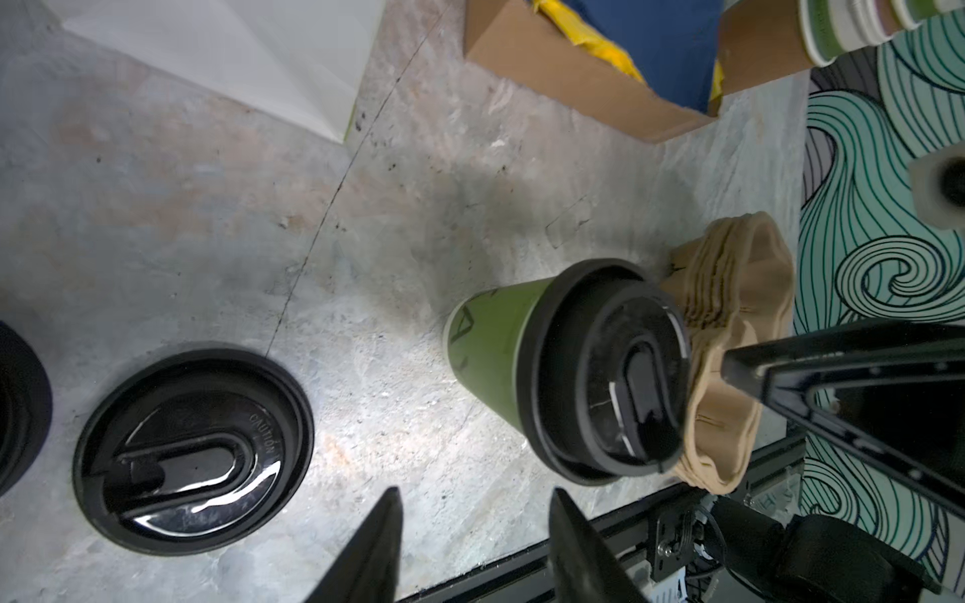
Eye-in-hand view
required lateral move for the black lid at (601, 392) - right
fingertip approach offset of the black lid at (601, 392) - 3.5 centimeters
